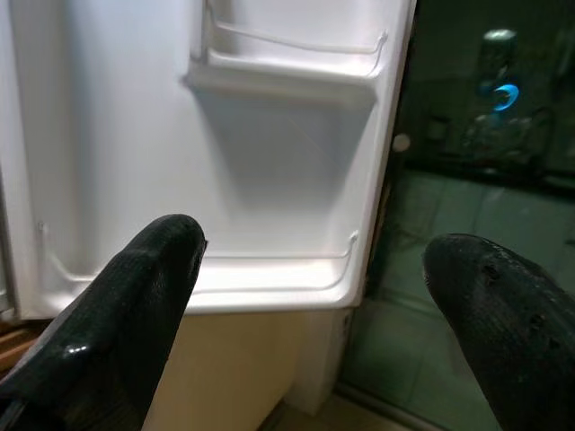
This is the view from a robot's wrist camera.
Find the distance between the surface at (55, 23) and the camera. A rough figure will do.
Approximately 0.30 metres.
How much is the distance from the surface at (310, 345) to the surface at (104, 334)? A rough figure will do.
0.89 metres or so.
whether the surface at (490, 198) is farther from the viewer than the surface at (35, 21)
yes
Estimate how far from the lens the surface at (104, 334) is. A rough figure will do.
Its depth is about 0.06 metres.
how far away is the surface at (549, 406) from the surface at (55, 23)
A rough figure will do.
Roughly 0.38 metres.
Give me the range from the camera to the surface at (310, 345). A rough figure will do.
I'd estimate 0.89 metres.
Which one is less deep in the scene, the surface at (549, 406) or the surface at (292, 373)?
The surface at (549, 406) is in front.
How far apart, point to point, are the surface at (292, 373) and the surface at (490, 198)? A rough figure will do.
The distance is about 0.65 metres.
